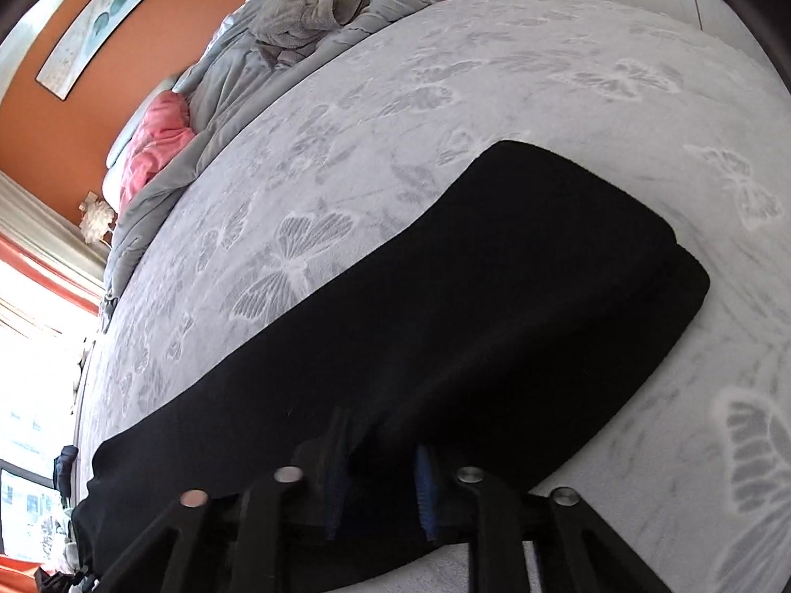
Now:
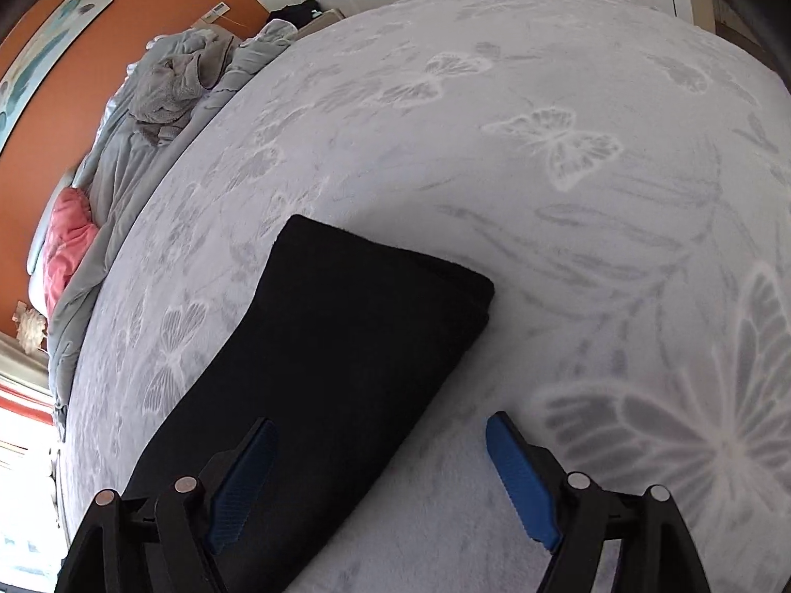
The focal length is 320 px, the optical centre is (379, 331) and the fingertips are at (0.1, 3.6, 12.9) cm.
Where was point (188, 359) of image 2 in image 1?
[319, 269]
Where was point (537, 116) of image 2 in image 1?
[725, 156]
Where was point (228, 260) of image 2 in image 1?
[390, 178]
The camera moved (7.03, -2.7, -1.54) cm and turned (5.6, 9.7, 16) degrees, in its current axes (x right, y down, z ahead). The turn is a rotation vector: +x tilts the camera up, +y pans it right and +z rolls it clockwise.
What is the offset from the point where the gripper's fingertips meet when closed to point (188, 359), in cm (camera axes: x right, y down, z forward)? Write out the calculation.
Same point in image 1: (319, 269)
Lens distortion: too large to triangulate
Estimated depth ≈ 22.6 cm
Right of the camera ≈ -15.6 cm
Down from the camera ≈ 2.3 cm
Offset = (right, down, depth) - fingertips = (-15.6, 2.3, 22.6) - (0.1, 3.6, 12.9) = (-15.7, -1.3, 9.7) cm
Would closing now pinch that exact spot? no
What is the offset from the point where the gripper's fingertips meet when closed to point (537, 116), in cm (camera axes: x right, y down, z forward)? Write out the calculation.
Same point in image 1: (725, 156)
Lens distortion: too large to triangulate
Estimated depth ≈ 13.9 cm
Right of the camera ≈ 9.3 cm
Down from the camera ≈ -12.6 cm
Offset = (right, down, depth) - fingertips = (9.3, -12.6, 13.9) - (0.1, 3.6, 12.9) = (9.2, -16.2, 1.0) cm
Would closing now pinch that exact spot? no
